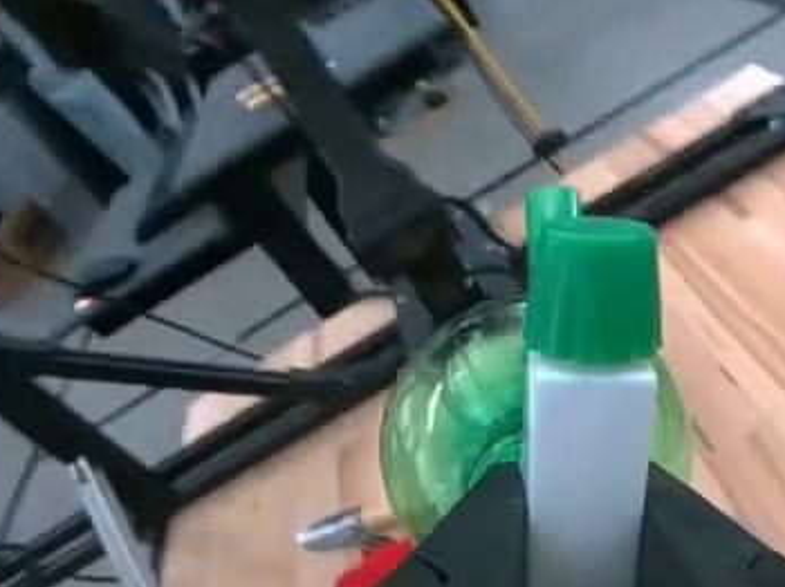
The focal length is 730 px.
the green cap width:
1.5 centimetres
